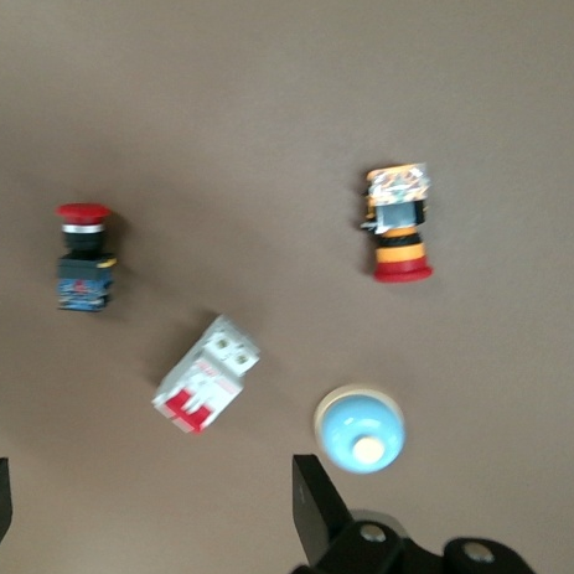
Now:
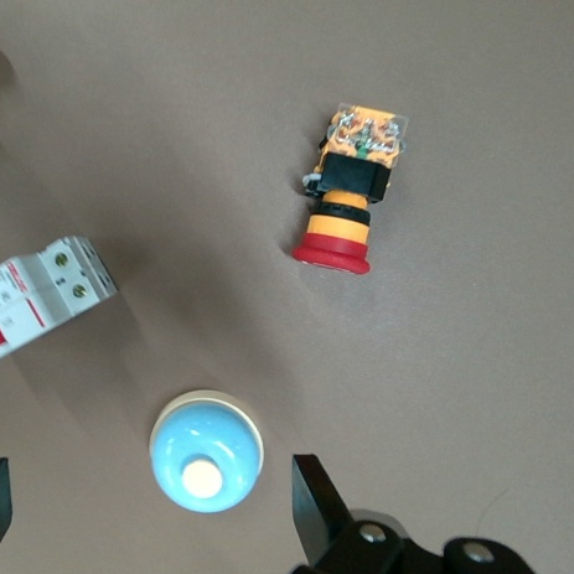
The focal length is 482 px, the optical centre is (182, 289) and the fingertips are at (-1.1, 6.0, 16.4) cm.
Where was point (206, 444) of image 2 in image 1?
[361, 425]
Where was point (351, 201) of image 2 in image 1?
[404, 232]
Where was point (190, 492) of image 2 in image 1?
[363, 461]
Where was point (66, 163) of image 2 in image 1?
[187, 269]
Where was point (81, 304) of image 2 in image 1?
[245, 366]
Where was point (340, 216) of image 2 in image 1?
[400, 245]
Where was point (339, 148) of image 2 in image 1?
[382, 200]
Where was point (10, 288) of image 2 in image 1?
[203, 377]
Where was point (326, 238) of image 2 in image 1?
[395, 264]
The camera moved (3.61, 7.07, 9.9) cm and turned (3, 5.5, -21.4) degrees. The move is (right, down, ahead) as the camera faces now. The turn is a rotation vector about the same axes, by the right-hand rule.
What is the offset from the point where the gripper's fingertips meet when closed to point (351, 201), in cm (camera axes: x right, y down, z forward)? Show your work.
Match in image 1: (404, 232)
Lens distortion: small
Corrected for the turn = (404, 232) rotated by (-3, -5.5, 21.4) degrees = (352, 332)
Disparity in y = 332 - 201 = 131 px
Pixels from centre = 332 - 289 = 43 px
Depth = (focal length * move down - pixels from centre * move ahead) / disparity = (482 * 7.07 - 43 * 9.9) / 131 = (3407.74 - 425.7) / 131 = 2982.04 / 131 = 22.8 cm
Right of the camera = (x - centre x) * depth / focal length = (351 - 182) * 22.8 / 482 = 8.0 cm
Down from the camera = (y - centre y) * depth / focal length = (201 - 289) * 22.8 / 482 = -4.2 cm
Offset = (right, down, depth) - fingertips = (8.0, -4.2, 22.8) - (-1.1, 6.0, 16.4) = (9.1, -10.2, 6.4) cm
Is that point where the fingertips would close? no
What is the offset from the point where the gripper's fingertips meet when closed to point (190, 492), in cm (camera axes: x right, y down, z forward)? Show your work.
Match in image 1: (363, 461)
Lens distortion: small
Corrected for the turn = (363, 461) rotated by (-3, -5.5, 21.4) degrees = (238, 531)
Disparity in x = 238 - 190 = 48 px
Pixels from centre = 238 - 182 = 56 px
Depth = (focal length * move right - pixels from centre * move ahead) / disparity = (482 * 3.61 - 56 * 9.9) / 48 = (1740.02 - 554.4) / 48 = 1185.62 / 48 = 24.7 cm
Right of the camera = (x - centre x) * depth / focal length = (190 - 182) * 24.7 / 482 = 0.4 cm
Down from the camera = (y - centre y) * depth / focal length = (492 - 289) * 24.7 / 482 = 10.4 cm
Offset = (right, down, depth) - fingertips = (0.4, 10.4, 24.7) - (-1.1, 6.0, 16.4) = (1.5, 4.4, 8.3) cm
Is that point where the fingertips would close? no
